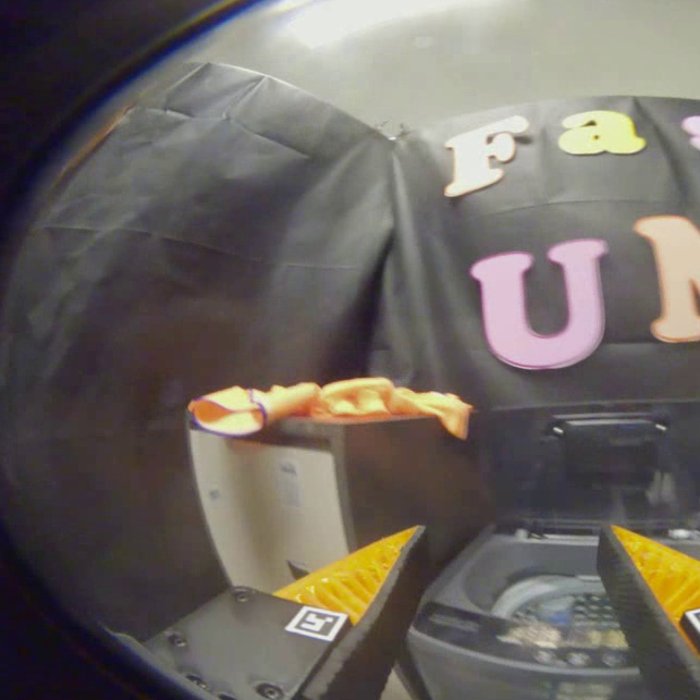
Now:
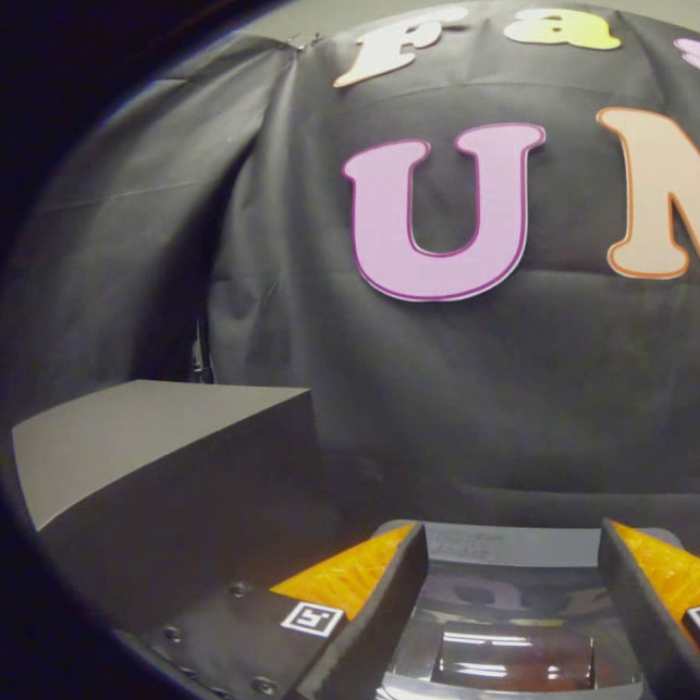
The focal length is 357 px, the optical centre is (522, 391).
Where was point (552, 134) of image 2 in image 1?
[610, 245]
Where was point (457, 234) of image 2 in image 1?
[557, 322]
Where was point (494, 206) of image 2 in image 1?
[580, 302]
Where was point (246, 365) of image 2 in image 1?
hidden
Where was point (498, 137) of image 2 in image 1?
[576, 250]
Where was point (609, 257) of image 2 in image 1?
[653, 330]
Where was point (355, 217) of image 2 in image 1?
[484, 309]
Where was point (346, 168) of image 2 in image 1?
[473, 271]
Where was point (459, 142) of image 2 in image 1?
[551, 254]
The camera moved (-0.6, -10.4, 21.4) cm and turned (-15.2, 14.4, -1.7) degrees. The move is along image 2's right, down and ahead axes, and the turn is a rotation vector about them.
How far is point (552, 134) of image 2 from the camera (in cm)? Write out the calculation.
Match in image 1: (610, 245)
Lens distortion: too large to triangulate
Depth: about 35.2 cm
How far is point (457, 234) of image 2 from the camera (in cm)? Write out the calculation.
Match in image 1: (557, 322)
Lens distortion: too large to triangulate
Depth: about 42.1 cm
